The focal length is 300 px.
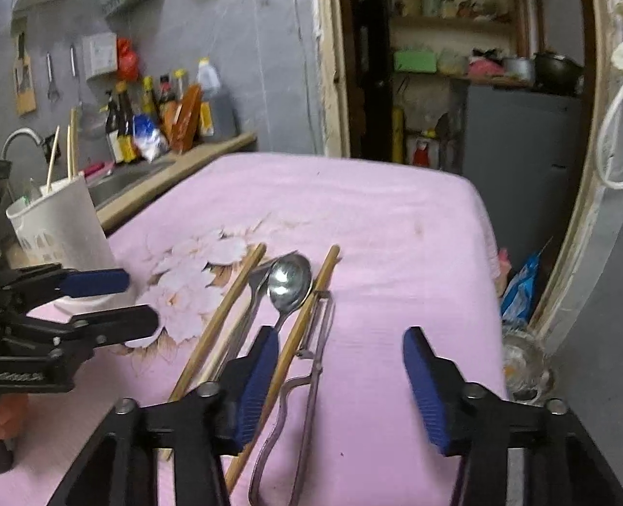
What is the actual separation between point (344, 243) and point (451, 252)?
99 mm

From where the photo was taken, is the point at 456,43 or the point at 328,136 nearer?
the point at 328,136

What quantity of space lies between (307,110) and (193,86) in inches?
12.89

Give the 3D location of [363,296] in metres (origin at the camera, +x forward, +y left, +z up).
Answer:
(0.214, -0.038, -0.032)

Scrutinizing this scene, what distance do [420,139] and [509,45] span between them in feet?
3.006

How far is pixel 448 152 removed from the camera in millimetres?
1351

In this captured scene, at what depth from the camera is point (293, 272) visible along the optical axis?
0.723 ft

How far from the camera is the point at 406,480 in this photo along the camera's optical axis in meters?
0.105

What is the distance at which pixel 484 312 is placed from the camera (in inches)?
7.08

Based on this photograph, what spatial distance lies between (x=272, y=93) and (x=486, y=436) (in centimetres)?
82.3

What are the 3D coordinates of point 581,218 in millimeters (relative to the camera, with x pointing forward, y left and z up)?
(538, -708, 95)

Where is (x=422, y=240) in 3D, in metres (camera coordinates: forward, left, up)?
(0.263, -0.103, 0.012)

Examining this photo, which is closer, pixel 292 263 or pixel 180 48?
pixel 292 263

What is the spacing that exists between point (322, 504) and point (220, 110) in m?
0.826

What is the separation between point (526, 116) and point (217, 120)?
980mm

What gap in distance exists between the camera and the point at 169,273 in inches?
10.73

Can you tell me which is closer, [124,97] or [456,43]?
[124,97]

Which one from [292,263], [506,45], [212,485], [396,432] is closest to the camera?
[212,485]

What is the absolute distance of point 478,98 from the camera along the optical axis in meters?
0.772

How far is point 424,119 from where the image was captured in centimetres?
167.8

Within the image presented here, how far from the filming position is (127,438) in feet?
0.177

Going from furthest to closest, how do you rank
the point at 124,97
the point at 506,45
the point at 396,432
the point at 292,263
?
1. the point at 506,45
2. the point at 124,97
3. the point at 292,263
4. the point at 396,432

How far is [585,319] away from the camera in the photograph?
0.599 metres
